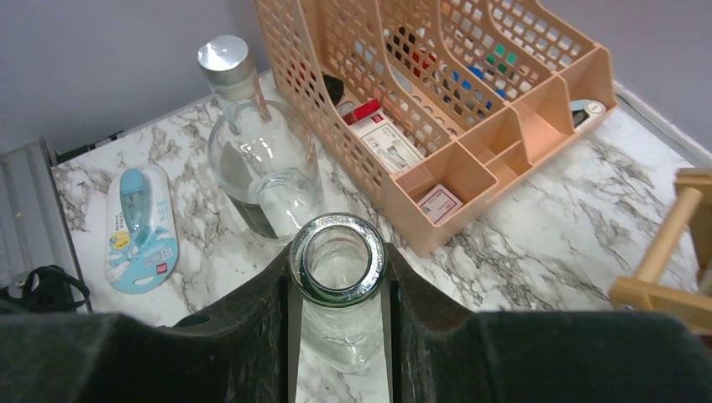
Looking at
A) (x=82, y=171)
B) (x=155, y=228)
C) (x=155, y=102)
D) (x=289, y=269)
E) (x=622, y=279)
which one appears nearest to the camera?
(x=289, y=269)

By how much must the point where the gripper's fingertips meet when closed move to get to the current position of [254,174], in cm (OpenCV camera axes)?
(-7.9, -4.3, 14.8)

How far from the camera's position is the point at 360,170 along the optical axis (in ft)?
1.389

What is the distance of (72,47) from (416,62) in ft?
1.361

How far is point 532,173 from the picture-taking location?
432 mm

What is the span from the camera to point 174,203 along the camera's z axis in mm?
440

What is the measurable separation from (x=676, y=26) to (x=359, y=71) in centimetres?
39.1

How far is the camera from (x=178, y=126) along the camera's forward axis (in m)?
0.494

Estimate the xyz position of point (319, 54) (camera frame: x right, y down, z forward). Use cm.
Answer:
(-5.5, -21.1, 51.5)

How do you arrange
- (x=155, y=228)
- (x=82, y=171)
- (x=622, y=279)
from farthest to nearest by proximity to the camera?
(x=82, y=171)
(x=155, y=228)
(x=622, y=279)

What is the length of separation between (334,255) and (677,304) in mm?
215

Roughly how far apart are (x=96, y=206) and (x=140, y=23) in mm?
227

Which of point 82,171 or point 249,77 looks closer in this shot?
point 249,77

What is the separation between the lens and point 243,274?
0.400 m

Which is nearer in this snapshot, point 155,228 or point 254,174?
point 254,174

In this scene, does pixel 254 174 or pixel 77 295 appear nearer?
pixel 254 174

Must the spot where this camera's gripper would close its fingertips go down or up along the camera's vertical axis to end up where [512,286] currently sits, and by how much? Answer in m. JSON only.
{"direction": "down", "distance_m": 0.071}

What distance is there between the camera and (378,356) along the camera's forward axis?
1.179ft

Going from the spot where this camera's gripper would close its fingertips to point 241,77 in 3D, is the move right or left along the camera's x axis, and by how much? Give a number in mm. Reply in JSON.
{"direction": "left", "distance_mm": 68}

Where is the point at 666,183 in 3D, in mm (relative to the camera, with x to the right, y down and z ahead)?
(388, -26, 453)

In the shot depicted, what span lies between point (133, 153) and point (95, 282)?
17.2 cm

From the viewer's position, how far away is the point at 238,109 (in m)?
0.252

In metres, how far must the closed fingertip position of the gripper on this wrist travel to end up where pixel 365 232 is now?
0.032

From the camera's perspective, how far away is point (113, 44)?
0.432 m

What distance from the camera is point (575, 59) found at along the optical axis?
469 millimetres

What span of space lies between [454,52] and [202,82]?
372mm

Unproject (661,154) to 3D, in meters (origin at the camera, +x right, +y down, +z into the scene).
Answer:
(0.399, -0.066, 0.473)
